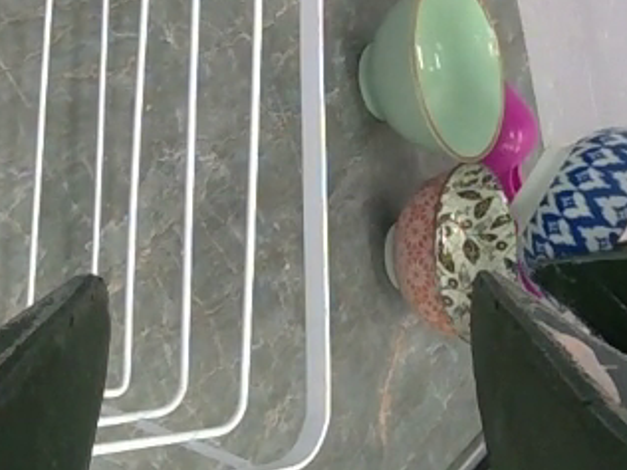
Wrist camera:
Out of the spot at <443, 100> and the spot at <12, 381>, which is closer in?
Going with the spot at <12, 381>.
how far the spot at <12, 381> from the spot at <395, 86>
The distance is about 43.4 centimeters.
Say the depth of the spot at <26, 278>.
Looks like 35.3 centimeters.
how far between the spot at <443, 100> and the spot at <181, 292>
The distance is about 24.2 centimeters.
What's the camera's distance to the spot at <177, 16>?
Close to 42.6 centimeters.
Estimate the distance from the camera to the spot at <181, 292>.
Roughly 42.3 centimeters from the viewpoint.
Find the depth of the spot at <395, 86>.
Around 51.1 centimeters.
